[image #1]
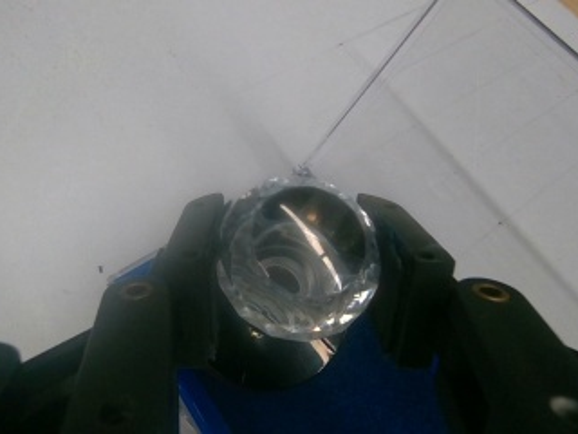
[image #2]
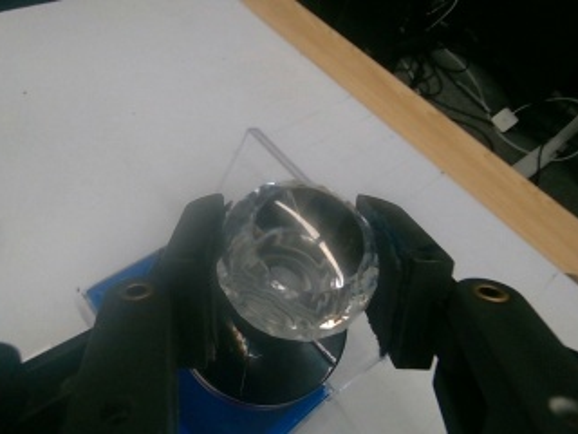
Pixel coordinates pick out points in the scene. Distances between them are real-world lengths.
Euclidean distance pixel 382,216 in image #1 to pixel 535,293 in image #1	122 millimeters
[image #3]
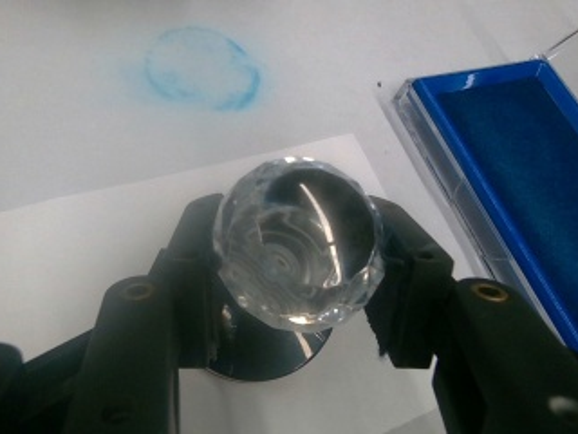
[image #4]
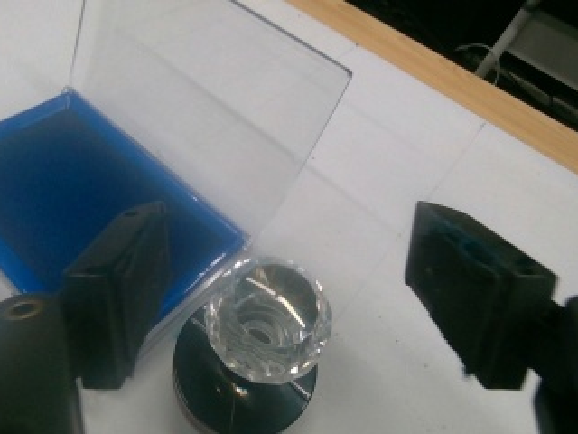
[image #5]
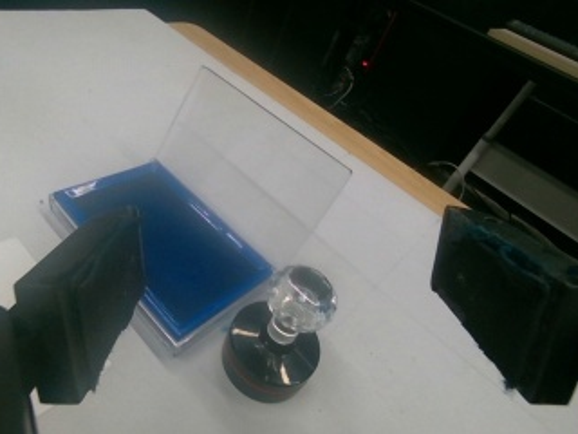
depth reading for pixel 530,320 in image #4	73 millimeters
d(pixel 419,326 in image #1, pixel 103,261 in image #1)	117 millimeters
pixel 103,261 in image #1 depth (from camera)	145 millimeters
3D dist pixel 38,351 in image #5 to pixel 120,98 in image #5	374 millimeters
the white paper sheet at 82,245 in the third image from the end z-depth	122 millimeters
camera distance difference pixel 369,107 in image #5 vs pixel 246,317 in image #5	1838 millimeters
